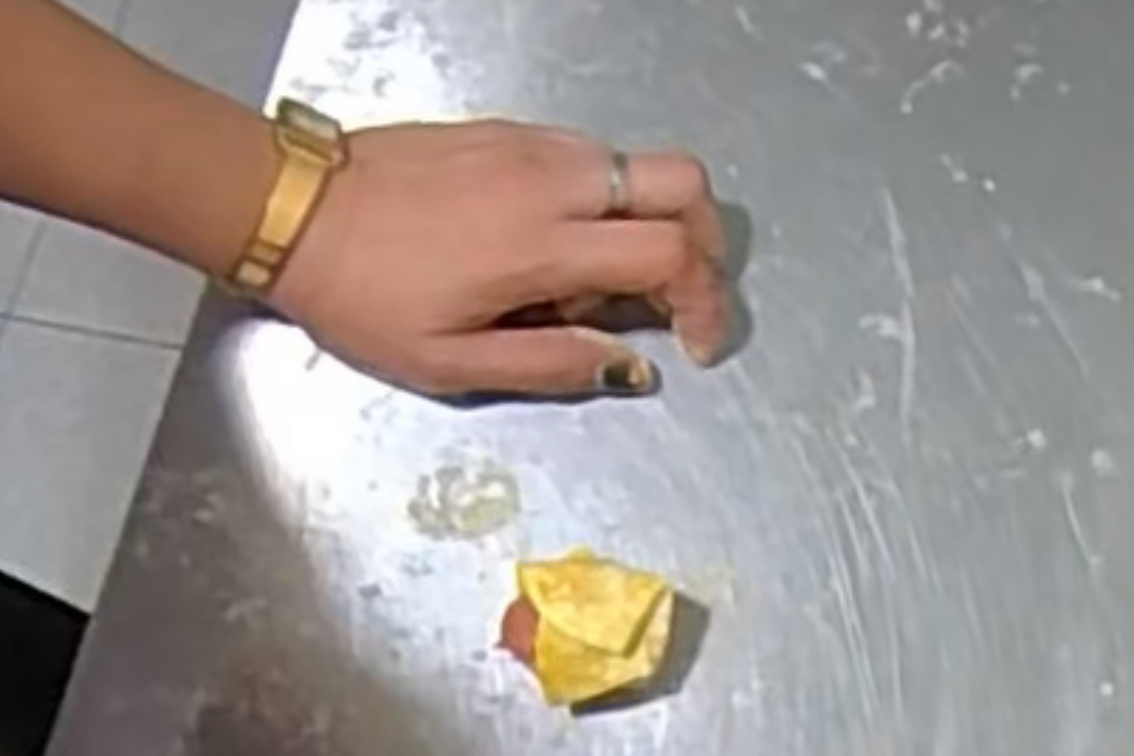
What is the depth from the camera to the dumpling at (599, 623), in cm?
47.7
